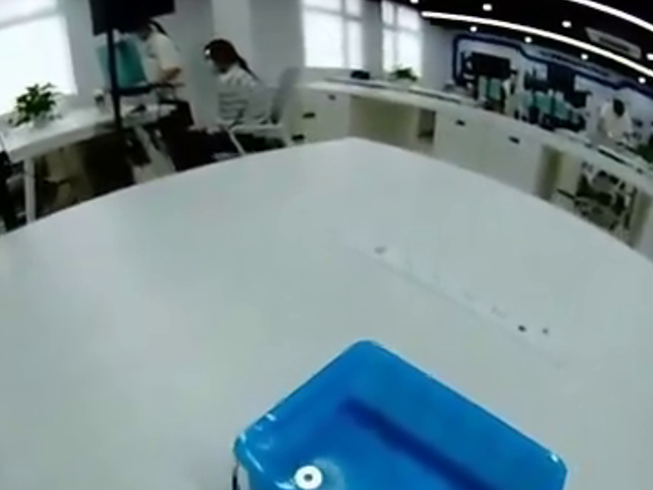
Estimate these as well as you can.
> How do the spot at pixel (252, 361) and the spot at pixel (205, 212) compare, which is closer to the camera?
The closer one is the spot at pixel (252, 361).
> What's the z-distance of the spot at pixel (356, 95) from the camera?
296.2 cm from the camera.
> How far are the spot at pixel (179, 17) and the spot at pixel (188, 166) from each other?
My estimate is 266.2 cm.
